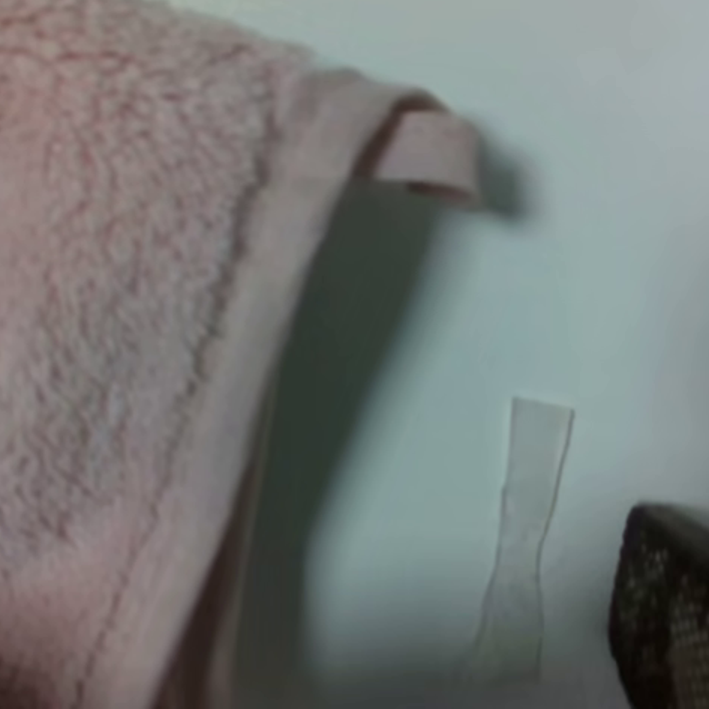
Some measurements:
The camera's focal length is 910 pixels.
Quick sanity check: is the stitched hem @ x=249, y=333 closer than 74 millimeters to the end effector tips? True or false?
true
